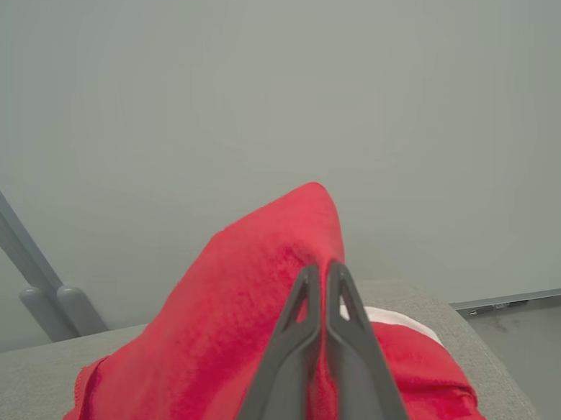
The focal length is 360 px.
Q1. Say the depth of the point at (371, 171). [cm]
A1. I'd estimate 50.1 centimetres.

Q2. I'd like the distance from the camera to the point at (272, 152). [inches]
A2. 19.2 inches, roughly.

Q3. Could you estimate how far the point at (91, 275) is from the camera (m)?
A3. The camera is 0.577 metres from the point at (91, 275).

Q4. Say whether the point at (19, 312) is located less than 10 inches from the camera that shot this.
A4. nope

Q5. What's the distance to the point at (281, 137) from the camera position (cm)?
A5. Estimated at 47.7 centimetres.

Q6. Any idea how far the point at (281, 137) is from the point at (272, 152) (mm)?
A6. My estimate is 25 millimetres.

